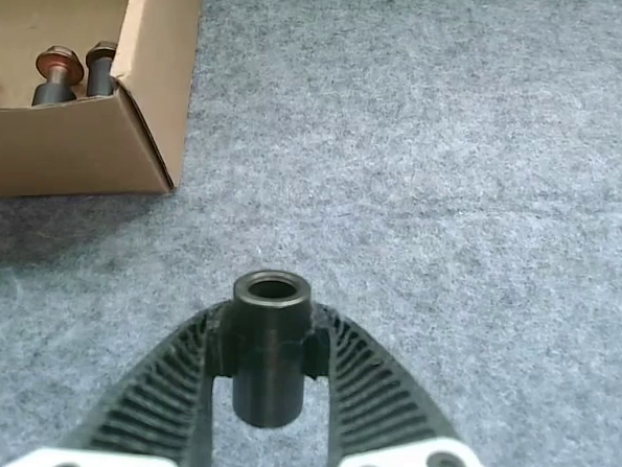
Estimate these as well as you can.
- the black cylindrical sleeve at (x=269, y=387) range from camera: 114 mm
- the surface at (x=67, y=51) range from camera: 211 mm
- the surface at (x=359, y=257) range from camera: 183 mm
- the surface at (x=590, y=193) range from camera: 195 mm
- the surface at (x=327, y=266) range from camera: 181 mm
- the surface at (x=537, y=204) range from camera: 193 mm
